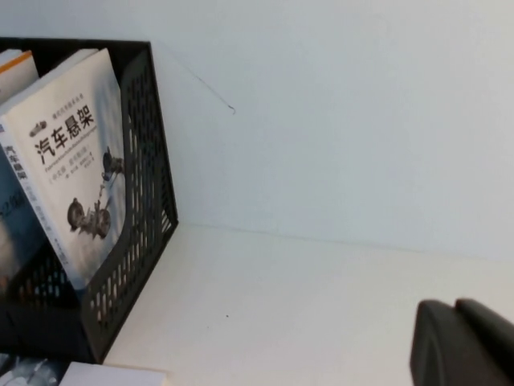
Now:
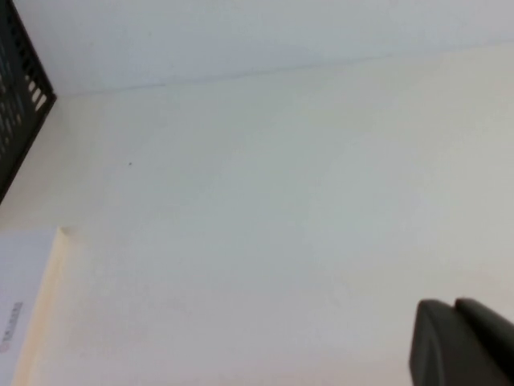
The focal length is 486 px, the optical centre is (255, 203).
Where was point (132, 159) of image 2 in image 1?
[230, 313]
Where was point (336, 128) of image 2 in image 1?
[408, 331]
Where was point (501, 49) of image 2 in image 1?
out of view
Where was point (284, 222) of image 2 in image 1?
out of view
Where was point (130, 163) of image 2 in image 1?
[228, 317]
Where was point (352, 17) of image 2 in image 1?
[441, 226]
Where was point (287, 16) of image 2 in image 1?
[383, 213]
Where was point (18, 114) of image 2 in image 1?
[149, 248]
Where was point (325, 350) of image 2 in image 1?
out of view
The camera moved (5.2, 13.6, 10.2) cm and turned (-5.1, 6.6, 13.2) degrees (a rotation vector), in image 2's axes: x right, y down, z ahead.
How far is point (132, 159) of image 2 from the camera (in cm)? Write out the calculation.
In image 1: (230, 313)
Lens distortion: small
With the camera's turn undone = (230, 313) rotated by (5.1, -6.6, -13.2) degrees = (195, 279)
Shift in y = 279 - 159 = 120 px
Pixels from centre = 279 - 203 = 76 px
Depth = (focal length * move down - pixels from centre * move ahead) / shift = (486 * 13.6 - 76 * 10.2) / 120 = (6609.6 - 775.2) / 120 = 5834.4 / 120 = 48.6 cm
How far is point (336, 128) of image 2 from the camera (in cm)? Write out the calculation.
In image 1: (408, 331)
Lens distortion: small
With the camera's turn undone = (408, 331) rotated by (5.1, -6.6, -13.2) degrees = (366, 253)
Shift in y = 253 - 128 = 125 px
Pixels from centre = 253 - 203 = 50 px
Depth = (focal length * move down - pixels from centre * move ahead) / shift = (486 * 13.6 - 50 * 10.2) / 125 = (6609.6 - 510) / 125 = 6099.6 / 125 = 48.8 cm
